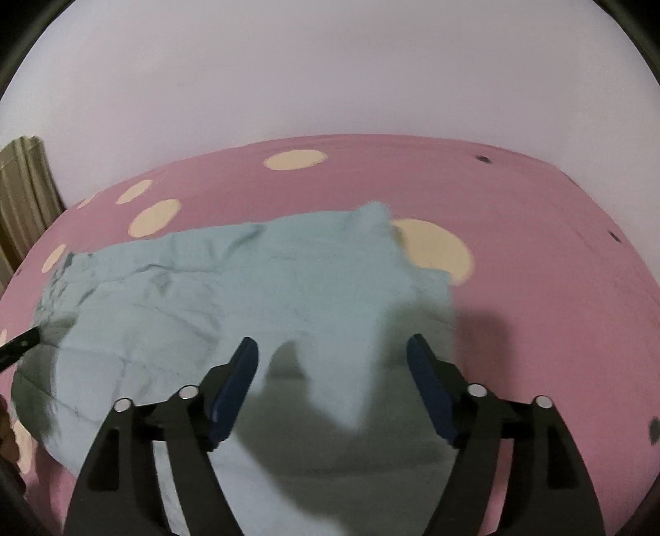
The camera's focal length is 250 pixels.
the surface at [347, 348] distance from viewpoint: 142 mm.
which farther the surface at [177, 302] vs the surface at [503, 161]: The surface at [503, 161].
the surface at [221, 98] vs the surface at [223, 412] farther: The surface at [221, 98].
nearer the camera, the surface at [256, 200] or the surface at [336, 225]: The surface at [336, 225].
